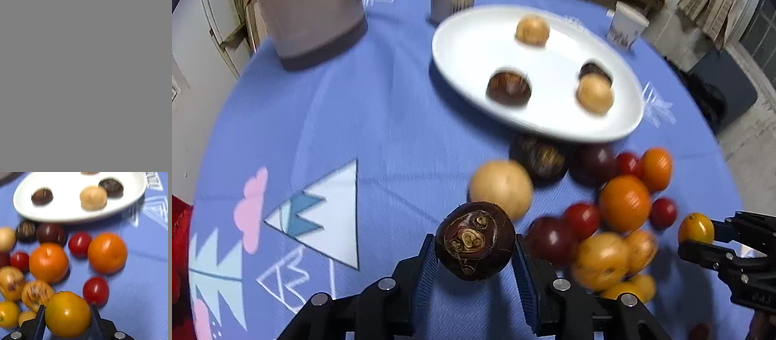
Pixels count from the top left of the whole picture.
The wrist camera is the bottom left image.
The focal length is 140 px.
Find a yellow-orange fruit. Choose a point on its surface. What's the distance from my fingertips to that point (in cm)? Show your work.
Where the fingertips would meet: pixel (68, 313), depth ~ 12.9 cm
Yellow-orange fruit: pixel (68, 318), depth ~ 9.4 cm
Forward = object depth - fingertip depth = 9.4 - 12.9 = -3.5 cm
Right of the fingertips ~ 0.0 cm
Down from the fingertips ~ -0.6 cm
Straight-line distance = sqrt(forward**2 + right**2 + down**2) = sqrt((-3.5)**2 + 0.0**2 + (-0.6)**2) = 3.6 cm
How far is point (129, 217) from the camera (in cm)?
19.2
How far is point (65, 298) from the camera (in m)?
0.101
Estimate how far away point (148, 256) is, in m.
0.161
